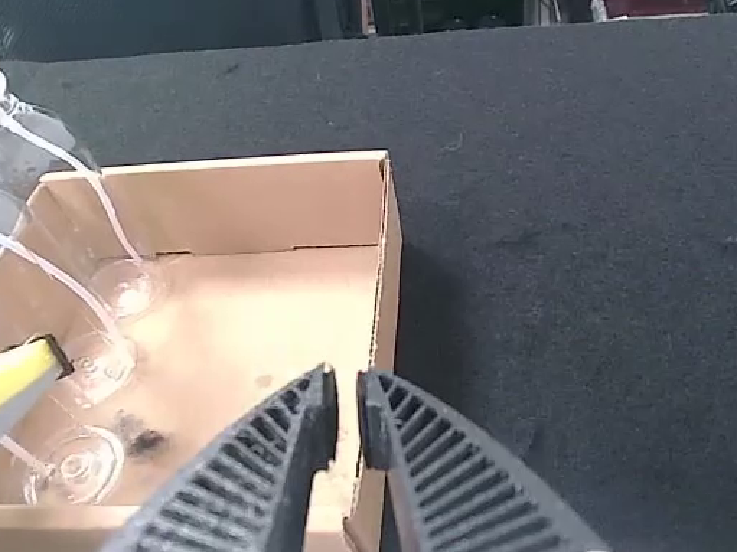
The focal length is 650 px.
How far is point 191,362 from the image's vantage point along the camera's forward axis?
0.884 ft

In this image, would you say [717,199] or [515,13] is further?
[515,13]

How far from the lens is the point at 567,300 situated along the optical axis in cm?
25.9

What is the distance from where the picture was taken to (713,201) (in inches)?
10.92

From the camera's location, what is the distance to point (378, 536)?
20.8 centimetres

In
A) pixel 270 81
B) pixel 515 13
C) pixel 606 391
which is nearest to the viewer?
pixel 606 391

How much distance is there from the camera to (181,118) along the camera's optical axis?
388mm

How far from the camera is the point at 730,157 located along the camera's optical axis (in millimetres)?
291

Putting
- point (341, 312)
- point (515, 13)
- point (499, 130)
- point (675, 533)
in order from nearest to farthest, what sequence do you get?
point (675, 533)
point (341, 312)
point (499, 130)
point (515, 13)

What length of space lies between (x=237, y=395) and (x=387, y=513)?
7.7cm

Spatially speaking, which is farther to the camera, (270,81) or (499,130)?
(270,81)

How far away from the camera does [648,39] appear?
0.356 metres

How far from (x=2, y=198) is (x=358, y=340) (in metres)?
0.133

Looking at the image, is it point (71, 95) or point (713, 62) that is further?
point (71, 95)

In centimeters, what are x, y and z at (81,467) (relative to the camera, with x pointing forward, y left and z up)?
(24.8, 10.7, -7.1)

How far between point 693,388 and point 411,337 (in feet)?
0.341

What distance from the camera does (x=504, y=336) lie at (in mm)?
254

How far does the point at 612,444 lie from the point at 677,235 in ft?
0.329

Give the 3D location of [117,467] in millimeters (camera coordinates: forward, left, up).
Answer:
(245, 93, -71)

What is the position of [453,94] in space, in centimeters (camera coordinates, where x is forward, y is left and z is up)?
(35.6, -4.6, 9.9)

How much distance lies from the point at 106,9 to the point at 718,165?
67.6 cm

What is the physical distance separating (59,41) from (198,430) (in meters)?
0.683

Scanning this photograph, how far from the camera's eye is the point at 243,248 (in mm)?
301
